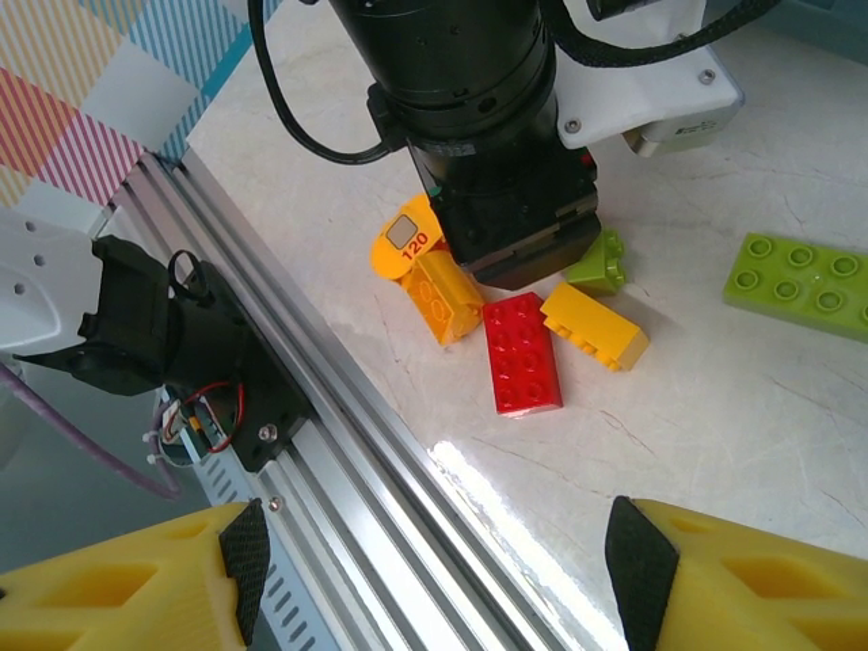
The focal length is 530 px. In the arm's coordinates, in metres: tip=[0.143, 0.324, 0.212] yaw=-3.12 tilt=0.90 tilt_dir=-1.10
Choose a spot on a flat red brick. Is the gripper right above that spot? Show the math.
Flat red brick: pixel (522, 353)
Spot straight below the gripper: (632, 511)
Offset right in the image ≈ -0.044 m
Offset up in the image ≈ 0.082 m
Image right, in the arm's axes = (cos(yaw), sin(yaw)) = (cos(-3.12), sin(-3.12)) = (-1.000, -0.022)
Image up, in the arm's axes = (-sin(yaw), cos(yaw)) = (0.022, -1.000)
Move = offset right × image right + offset up × image up = -0.044 × (-1.000, -0.022) + 0.082 × (0.022, -1.000) = (0.046, -0.081) m
Goal = tip + move = (0.143, 0.324) + (0.046, -0.081) = (0.189, 0.243) m
Length of the move = √(0.046² + (-0.081)²) = 0.093 m
Lined up (within 0.02 m)? 0.093 ≥ 0.02, so no
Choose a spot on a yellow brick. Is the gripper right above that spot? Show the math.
Yellow brick: pixel (594, 326)
Spot straight below the gripper: (632, 511)
Offset right in the image ≈ -0.002 m
Offset up in the image ≈ 0.086 m
Image right, in the arm's axes = (cos(yaw), sin(yaw)) = (cos(-3.12), sin(-3.12)) = (-1.000, -0.022)
Image up, in the arm's axes = (-sin(yaw), cos(yaw)) = (0.022, -1.000)
Move = offset right × image right + offset up × image up = -0.002 × (-1.000, -0.022) + 0.086 × (0.022, -1.000) = (0.004, -0.086) m
Goal = tip + move = (0.143, 0.324) + (0.004, -0.086) = (0.147, 0.238) m
Length of the move = √(0.004² + (-0.086)²) = 0.086 m
Lined up (within 0.02 m)? 0.086 ≥ 0.02, so no
